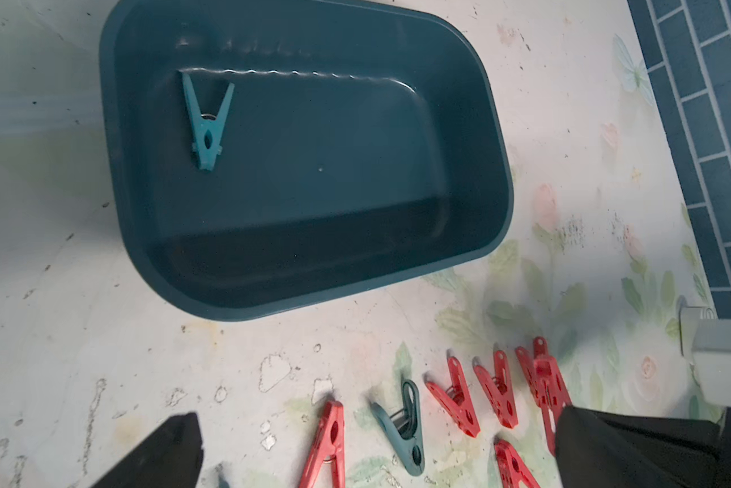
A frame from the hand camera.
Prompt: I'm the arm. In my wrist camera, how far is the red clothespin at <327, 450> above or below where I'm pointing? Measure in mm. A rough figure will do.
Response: Down 149 millimetres

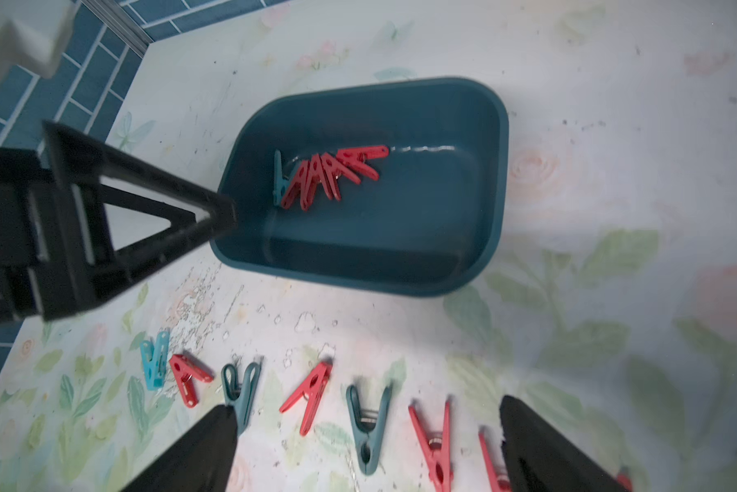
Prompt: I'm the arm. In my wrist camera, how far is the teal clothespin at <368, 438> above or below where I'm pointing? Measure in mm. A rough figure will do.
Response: Down 120 millimetres

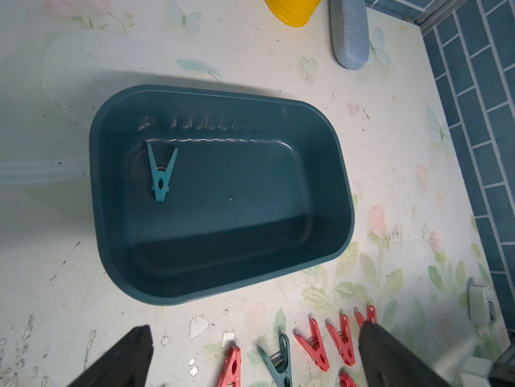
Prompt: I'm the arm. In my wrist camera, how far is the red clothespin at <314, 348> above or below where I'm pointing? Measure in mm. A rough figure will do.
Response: Down 185 millimetres

